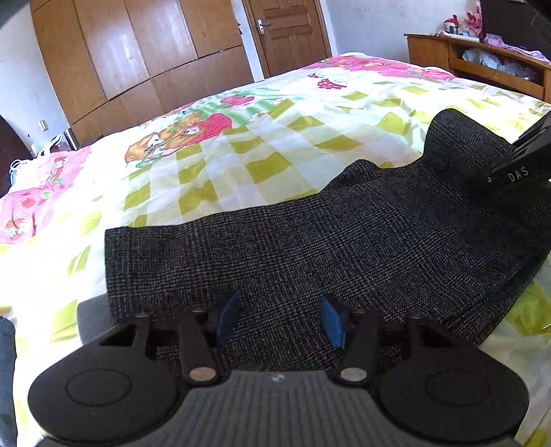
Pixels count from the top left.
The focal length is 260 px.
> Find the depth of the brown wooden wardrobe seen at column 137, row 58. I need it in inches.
It's about 60.2 inches away.
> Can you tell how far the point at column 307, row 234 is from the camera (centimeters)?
19.9 centimeters from the camera.
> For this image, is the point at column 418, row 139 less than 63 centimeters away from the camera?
yep
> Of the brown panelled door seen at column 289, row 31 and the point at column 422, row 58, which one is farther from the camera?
I think the brown panelled door seen at column 289, row 31.
